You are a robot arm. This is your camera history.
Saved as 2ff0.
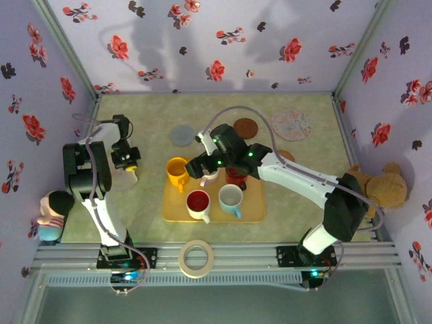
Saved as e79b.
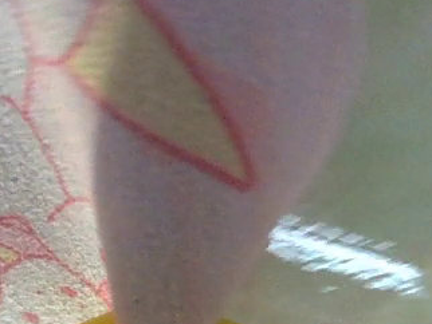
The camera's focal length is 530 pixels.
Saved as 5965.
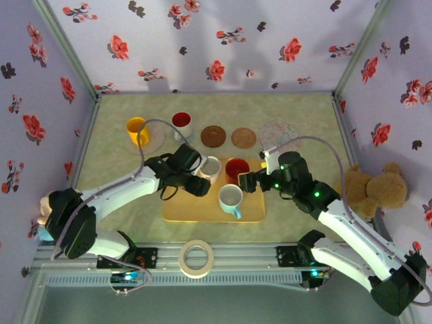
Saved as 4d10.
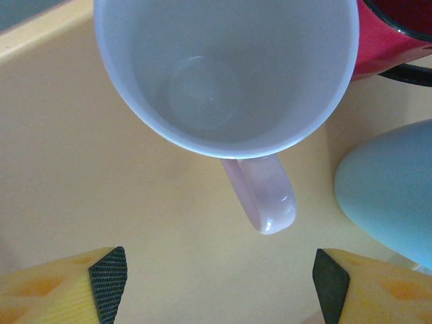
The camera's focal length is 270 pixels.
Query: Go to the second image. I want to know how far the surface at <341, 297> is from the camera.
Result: Looks like 4.0 in.
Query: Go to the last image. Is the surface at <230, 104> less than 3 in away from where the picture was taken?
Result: no
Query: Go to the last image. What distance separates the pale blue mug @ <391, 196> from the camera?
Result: Its depth is about 5.0 in.
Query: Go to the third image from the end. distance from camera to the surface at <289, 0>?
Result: Estimated at 2.9 in.
